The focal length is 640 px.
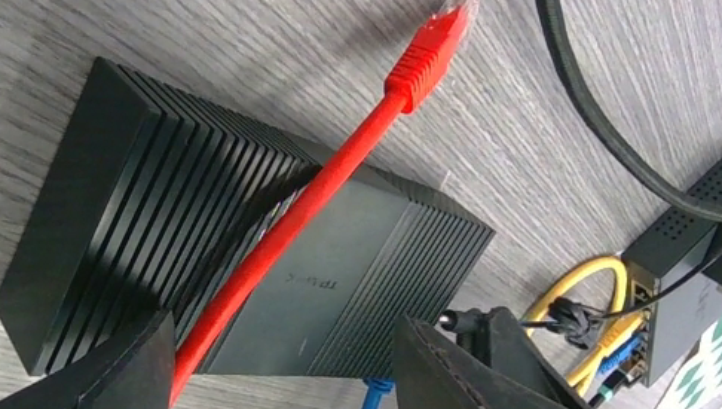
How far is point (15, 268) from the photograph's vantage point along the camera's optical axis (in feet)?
0.463

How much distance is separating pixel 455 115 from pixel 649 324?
0.863ft

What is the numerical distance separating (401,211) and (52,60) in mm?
99

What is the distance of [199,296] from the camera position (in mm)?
150

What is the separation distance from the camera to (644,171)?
245 millimetres

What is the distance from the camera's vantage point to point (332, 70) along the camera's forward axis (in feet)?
0.587

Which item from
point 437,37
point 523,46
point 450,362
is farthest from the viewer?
point 523,46

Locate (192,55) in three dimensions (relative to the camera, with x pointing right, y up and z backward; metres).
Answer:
(-0.040, 0.035, -0.149)

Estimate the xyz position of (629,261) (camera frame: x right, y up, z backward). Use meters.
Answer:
(0.152, -0.033, -0.382)

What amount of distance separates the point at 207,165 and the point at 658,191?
0.189m

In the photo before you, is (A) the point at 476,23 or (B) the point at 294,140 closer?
(B) the point at 294,140

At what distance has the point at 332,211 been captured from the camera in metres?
0.163

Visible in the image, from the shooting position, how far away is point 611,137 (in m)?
0.227

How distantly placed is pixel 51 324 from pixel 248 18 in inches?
3.30

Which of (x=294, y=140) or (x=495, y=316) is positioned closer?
(x=294, y=140)

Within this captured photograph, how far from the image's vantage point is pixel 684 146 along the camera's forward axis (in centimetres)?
35.8

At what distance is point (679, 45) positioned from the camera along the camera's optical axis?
29.7 cm

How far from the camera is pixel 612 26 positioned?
257 millimetres

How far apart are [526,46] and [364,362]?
0.394 ft

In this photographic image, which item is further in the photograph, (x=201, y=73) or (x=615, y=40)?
(x=615, y=40)

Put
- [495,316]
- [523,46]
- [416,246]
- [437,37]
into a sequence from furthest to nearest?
[495,316]
[523,46]
[416,246]
[437,37]

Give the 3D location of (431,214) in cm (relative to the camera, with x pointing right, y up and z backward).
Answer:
(2.0, -0.3, -19.5)

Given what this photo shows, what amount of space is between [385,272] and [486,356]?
75 mm
